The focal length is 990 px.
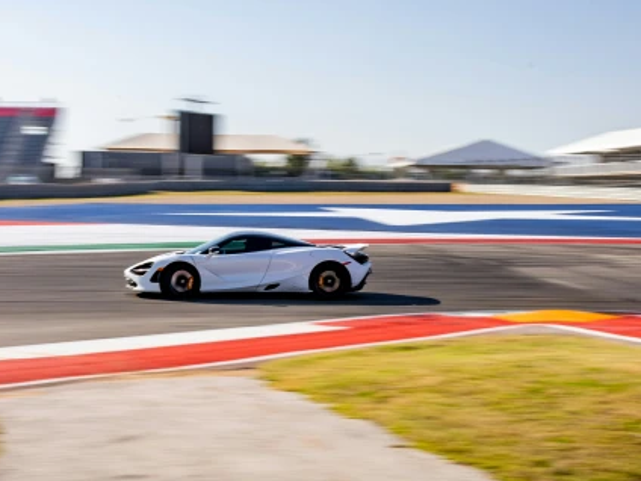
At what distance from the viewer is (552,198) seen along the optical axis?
144ft

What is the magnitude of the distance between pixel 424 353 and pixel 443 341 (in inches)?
37.1

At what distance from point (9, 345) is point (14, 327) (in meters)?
1.24

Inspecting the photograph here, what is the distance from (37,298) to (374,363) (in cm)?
673

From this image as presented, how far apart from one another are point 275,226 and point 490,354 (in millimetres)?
19554

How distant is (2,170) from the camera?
43.2 metres

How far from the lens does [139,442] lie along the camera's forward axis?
5956 mm

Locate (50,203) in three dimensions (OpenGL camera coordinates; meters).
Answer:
(-10.46, 1.43, -38.28)

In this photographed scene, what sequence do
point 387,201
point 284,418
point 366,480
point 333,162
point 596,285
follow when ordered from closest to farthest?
point 366,480 → point 284,418 → point 596,285 → point 387,201 → point 333,162

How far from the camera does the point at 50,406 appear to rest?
7.07 meters

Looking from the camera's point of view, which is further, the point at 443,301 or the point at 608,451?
the point at 443,301

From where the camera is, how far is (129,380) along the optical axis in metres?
8.22

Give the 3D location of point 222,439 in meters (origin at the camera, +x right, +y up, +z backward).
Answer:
(-0.60, -1.22, -6.07)

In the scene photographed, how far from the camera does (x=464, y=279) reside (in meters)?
16.7

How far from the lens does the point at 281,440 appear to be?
607 centimetres

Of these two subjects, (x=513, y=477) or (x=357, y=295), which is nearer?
(x=513, y=477)

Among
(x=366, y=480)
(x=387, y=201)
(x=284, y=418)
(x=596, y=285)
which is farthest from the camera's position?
(x=387, y=201)

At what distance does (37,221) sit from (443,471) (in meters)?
26.1

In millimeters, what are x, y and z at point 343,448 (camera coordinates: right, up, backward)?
(140, -1243, -5906)

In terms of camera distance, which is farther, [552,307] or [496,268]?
[496,268]

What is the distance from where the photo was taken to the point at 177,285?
14.0 metres

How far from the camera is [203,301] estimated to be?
13.9 meters

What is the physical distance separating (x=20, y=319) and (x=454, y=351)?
216 inches
